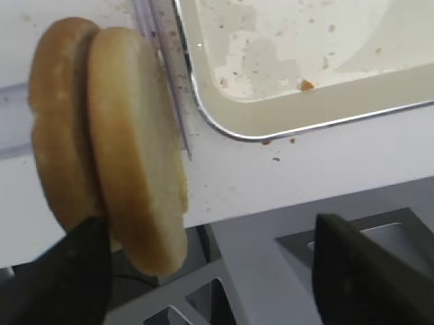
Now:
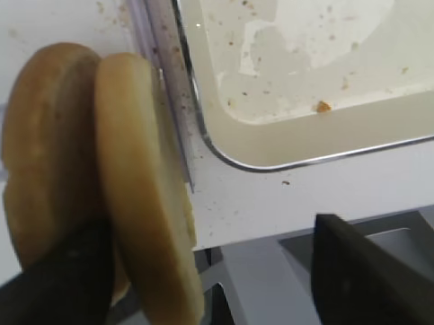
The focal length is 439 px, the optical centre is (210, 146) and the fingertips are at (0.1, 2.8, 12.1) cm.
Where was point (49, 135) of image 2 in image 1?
[70, 85]
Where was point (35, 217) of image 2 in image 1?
[61, 150]
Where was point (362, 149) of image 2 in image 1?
[345, 119]
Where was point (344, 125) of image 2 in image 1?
[326, 100]
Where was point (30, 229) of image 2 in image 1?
[56, 162]
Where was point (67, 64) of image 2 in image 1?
[81, 33]
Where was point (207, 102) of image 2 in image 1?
[201, 82]
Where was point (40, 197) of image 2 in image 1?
[66, 135]
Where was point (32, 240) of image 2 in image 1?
[59, 172]
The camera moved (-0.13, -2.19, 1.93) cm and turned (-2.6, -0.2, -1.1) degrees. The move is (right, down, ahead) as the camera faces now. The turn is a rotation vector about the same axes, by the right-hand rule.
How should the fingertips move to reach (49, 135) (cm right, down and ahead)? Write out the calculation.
Match in image 1: (70, 85)
Lens distortion: small
Without the rotation = (70, 85) rotated by (2.6, 0.2, 1.1) degrees = (72, 62)
Disparity in y = 62 - 135 = -73 px
Pixels from centre = 62 - 146 = -84 px
Depth = (focal length * move down - pixels from centre * move ahead) / disparity = (439 * (-2.19) - (-84) * 1.93) / (-73) = (-961.41 - (-162.12)) / (-73) = -799.29 / (-73) = 10.9 cm
Right of the camera = (x - centre x) * depth / focal length = (49 - 210) * 10.9 / 439 = -4.0 cm
Down from the camera = (y - centre y) * depth / focal length = (135 - 146) * 10.9 / 439 = -0.3 cm
Offset = (right, down, depth) - fingertips = (-4.0, -0.3, 10.9) - (0.1, 2.8, 12.1) = (-4.1, -3.1, -1.2) cm
Would closing now pinch that exact spot? no
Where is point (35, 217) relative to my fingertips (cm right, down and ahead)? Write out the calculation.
Match in image 1: (61, 150)
Lens distortion: small
Without the rotation = (61, 150) rotated by (2.6, 0.2, 1.1) degrees = (63, 127)
Disparity in y = 127 - 217 = -90 px
Pixels from centre = 127 - 146 = -19 px
Depth = (focal length * move down - pixels from centre * move ahead) / disparity = (439 * (-2.19) - (-19) * 1.93) / (-90) = (-961.41 - (-36.67)) / (-90) = -924.74 / (-90) = 10.3 cm
Right of the camera = (x - centre x) * depth / focal length = (35 - 210) * 10.3 / 439 = -4.1 cm
Down from the camera = (y - centre y) * depth / focal length = (217 - 146) * 10.3 / 439 = 1.7 cm
Offset = (right, down, depth) - fingertips = (-4.1, 1.7, 10.3) - (0.1, 2.8, 12.1) = (-4.2, -1.1, -1.8) cm
Would closing now pinch that exact spot? maybe
